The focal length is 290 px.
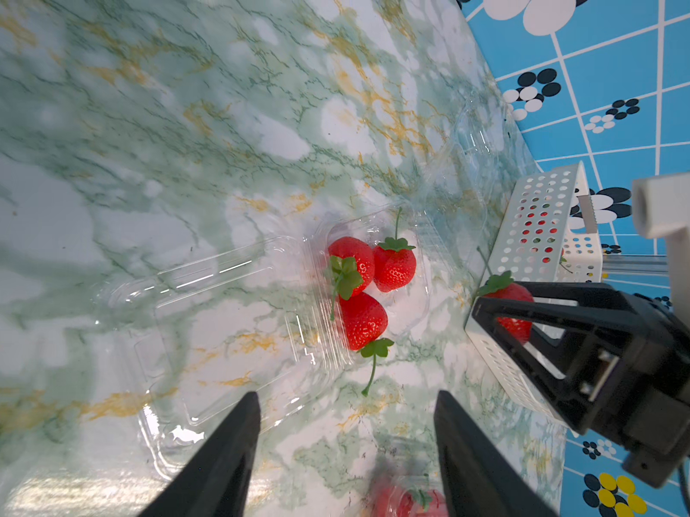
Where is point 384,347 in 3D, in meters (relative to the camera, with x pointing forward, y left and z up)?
(0.210, -0.029, -0.059)

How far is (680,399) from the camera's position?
0.14 m

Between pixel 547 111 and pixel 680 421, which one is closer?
pixel 680 421

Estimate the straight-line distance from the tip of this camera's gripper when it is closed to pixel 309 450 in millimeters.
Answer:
149

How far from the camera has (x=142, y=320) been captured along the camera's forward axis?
0.488 feet

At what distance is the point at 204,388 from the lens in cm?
16.9

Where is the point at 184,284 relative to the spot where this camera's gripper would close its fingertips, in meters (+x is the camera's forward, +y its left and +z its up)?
(0.063, 0.088, 0.033)

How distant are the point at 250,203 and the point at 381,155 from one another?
0.13 m

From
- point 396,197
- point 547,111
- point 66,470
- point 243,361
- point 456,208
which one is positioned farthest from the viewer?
point 547,111

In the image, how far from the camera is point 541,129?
509 mm

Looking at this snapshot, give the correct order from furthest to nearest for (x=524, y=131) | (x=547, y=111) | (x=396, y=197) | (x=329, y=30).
1. (x=524, y=131)
2. (x=547, y=111)
3. (x=396, y=197)
4. (x=329, y=30)

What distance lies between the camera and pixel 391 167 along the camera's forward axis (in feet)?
0.88

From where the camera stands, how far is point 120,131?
14.0cm

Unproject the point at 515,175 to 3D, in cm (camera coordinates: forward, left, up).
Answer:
(46.2, -27.4, 12.6)

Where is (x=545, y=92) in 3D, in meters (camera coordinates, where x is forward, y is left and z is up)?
(0.450, -0.318, 0.247)

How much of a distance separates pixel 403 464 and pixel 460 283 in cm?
18.9

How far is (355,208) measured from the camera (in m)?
0.24

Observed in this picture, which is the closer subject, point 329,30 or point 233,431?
point 233,431

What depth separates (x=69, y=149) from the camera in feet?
0.42

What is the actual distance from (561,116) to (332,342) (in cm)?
53.0

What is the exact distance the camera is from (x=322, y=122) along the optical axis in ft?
0.71

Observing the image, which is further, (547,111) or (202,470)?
(547,111)

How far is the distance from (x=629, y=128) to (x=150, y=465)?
0.70 metres

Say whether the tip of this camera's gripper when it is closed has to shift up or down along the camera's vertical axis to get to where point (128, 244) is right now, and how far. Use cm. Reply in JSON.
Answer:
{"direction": "up", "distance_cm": 5.2}

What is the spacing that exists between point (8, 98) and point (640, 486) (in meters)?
1.03

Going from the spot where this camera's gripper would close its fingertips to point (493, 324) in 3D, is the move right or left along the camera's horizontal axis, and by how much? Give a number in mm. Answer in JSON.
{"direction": "right", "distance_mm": 103}

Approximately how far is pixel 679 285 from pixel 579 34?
380mm
